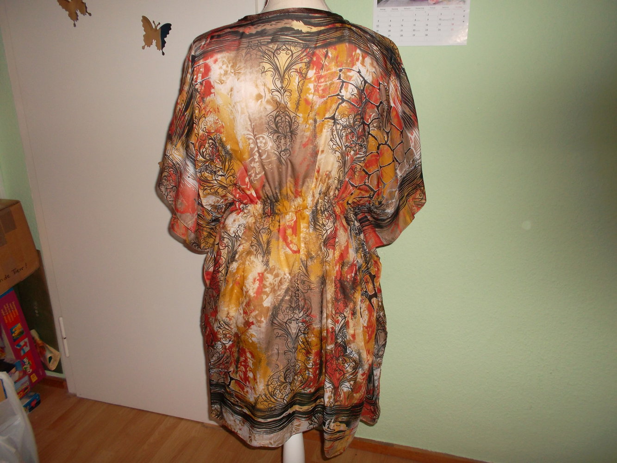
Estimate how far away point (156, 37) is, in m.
1.474
